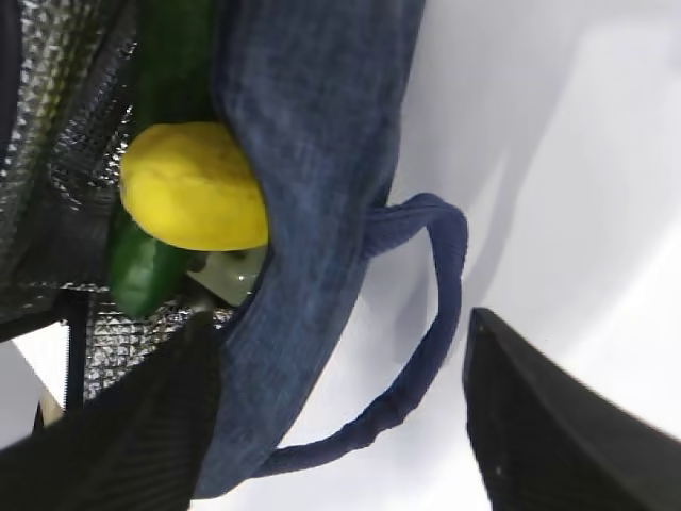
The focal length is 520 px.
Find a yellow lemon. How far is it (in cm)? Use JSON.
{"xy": [189, 191], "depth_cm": 16.7}
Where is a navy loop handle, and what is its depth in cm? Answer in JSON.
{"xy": [394, 226], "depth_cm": 14.4}
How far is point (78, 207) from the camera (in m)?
0.297
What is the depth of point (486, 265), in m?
0.250
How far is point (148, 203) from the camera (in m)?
0.171
